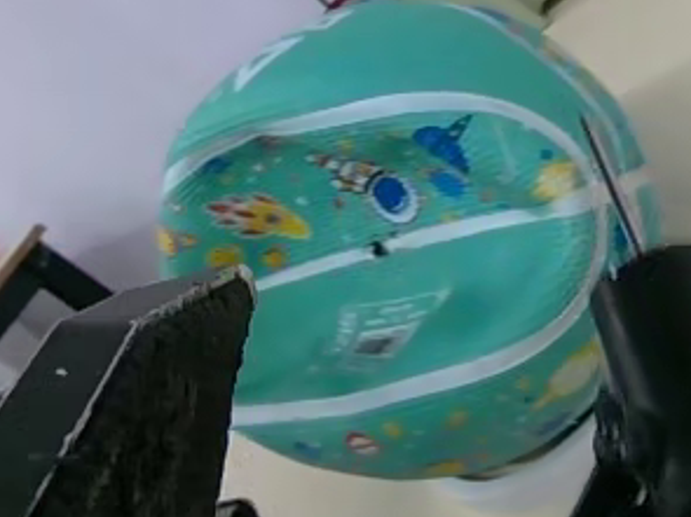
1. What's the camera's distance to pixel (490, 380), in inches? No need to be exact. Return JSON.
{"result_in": 10}
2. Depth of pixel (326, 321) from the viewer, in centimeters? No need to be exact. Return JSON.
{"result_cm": 28}
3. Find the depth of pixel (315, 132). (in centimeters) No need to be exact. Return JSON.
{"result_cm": 27}
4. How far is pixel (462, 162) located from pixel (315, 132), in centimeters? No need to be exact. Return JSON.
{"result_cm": 5}
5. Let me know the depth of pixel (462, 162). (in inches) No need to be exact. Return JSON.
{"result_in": 10}
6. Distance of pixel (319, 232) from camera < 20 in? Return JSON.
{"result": true}
